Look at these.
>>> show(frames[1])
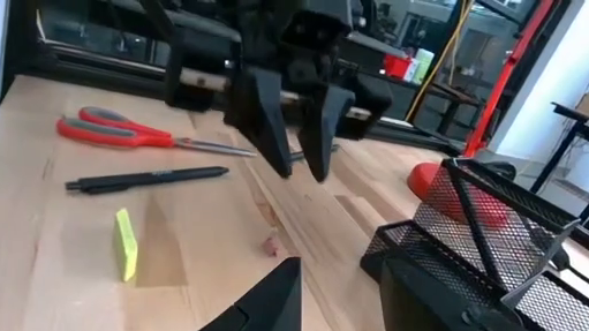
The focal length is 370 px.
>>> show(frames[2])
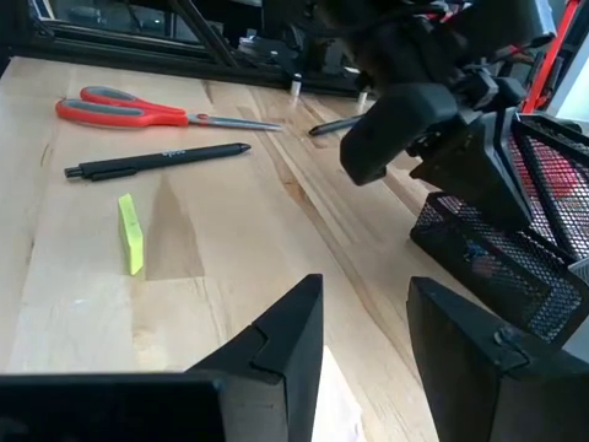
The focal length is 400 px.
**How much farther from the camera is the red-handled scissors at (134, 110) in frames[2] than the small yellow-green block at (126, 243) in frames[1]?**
13 cm.

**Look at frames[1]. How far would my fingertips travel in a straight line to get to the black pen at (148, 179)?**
26 cm.

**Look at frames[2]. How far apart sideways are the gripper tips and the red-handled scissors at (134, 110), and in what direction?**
Left by 19 cm.

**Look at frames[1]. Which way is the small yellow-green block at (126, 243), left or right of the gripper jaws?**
Left.

